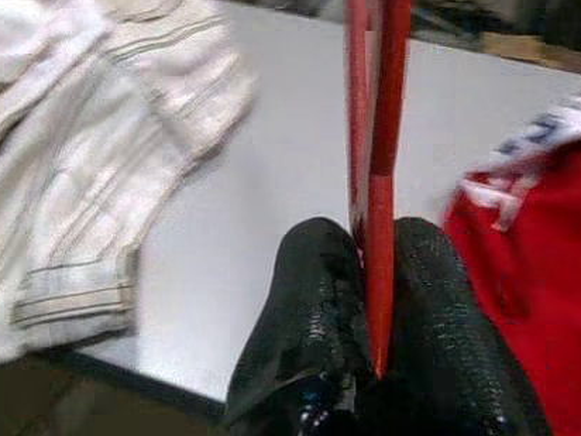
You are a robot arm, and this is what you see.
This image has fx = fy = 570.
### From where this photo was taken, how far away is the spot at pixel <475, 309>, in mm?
I'd say 68 millimetres.

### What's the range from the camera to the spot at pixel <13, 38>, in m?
Maybe 0.338 metres.

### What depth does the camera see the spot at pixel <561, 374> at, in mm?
Estimated at 243 millimetres.

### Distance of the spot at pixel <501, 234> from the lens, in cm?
It's about 35.0 centimetres away.

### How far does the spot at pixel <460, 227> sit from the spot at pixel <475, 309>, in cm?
roughly 31.2 centimetres

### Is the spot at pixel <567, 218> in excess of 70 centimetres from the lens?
No

